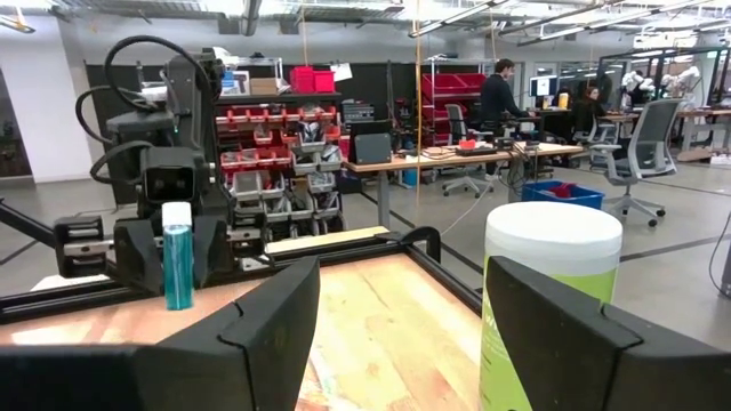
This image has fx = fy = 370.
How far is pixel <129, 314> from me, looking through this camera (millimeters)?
Around 601 millimeters.

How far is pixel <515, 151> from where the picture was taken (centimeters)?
Around 271.7 centimeters.

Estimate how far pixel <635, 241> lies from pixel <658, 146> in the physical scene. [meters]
Around 0.914 meters.

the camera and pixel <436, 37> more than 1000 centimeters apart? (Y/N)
N.

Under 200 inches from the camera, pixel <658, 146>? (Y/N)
Y.

